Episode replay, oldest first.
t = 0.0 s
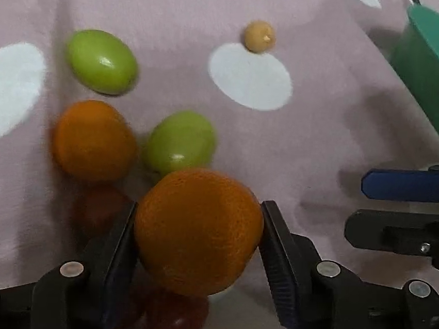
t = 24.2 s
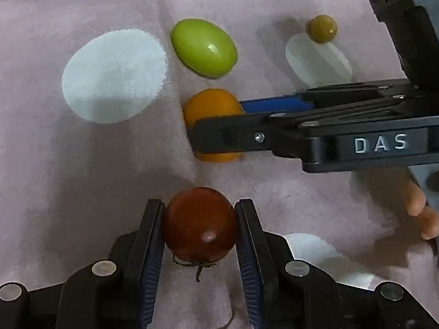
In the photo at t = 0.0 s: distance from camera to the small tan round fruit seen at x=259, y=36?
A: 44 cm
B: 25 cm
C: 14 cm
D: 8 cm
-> B
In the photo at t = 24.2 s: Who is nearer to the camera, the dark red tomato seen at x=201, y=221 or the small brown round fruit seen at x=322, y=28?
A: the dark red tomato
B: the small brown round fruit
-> A
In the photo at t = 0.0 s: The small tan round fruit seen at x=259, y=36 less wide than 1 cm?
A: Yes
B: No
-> B
